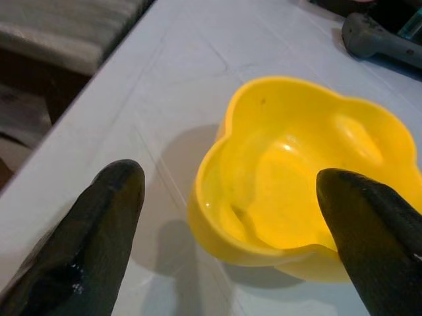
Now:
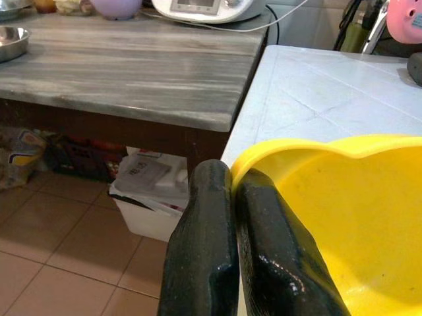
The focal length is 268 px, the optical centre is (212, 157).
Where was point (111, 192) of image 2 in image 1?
out of view
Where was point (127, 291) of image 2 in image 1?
hidden
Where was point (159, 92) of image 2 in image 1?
out of view
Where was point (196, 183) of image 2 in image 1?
on the gripper
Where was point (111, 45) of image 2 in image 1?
out of view
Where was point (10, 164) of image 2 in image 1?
out of view
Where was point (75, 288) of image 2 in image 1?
out of view
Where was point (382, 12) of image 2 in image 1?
out of view
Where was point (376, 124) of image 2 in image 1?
hidden
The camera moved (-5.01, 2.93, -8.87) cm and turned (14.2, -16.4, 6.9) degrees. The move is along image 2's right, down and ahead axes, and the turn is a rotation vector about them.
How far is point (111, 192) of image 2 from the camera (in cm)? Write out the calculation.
Match in image 1: out of view, so can't triangulate
Estimated depth ~ 83.6 cm
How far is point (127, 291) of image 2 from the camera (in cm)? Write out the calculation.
Match in image 1: hidden, so can't triangulate
Estimated depth ~ 85.0 cm
